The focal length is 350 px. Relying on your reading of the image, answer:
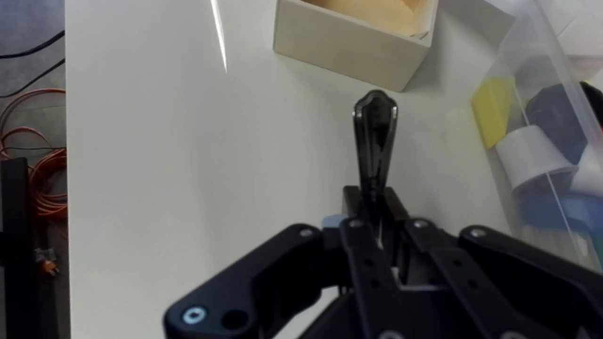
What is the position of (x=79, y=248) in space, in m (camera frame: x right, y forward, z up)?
(-0.155, 0.240, -0.054)

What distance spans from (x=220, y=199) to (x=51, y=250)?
1.058 m

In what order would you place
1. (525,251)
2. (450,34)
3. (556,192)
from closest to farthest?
(525,251), (556,192), (450,34)

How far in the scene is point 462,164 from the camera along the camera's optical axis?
314mm

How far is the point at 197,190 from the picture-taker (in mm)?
267

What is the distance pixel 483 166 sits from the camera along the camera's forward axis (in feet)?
1.037

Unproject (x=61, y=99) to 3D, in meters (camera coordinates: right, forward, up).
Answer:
(-0.869, 1.243, 0.258)

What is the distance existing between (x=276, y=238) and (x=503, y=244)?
0.075m

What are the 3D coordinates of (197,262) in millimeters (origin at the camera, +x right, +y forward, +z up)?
(-76, 247, -65)

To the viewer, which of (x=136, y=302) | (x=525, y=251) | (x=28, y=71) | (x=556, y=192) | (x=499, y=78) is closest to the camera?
(x=525, y=251)

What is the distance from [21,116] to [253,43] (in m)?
1.263

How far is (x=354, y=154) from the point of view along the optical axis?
30.1 centimetres

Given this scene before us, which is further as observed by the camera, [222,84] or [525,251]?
[222,84]

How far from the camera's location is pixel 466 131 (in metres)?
0.329

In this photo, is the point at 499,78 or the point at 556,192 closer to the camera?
the point at 556,192

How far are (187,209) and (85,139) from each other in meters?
0.100

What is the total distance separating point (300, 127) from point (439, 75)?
0.161 m

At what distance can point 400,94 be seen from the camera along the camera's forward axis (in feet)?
1.099

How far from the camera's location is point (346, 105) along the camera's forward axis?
0.320m

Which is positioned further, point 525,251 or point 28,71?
point 28,71

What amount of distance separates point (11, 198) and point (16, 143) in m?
0.251

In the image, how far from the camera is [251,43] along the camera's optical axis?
1.090 ft

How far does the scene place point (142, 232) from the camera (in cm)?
25.0
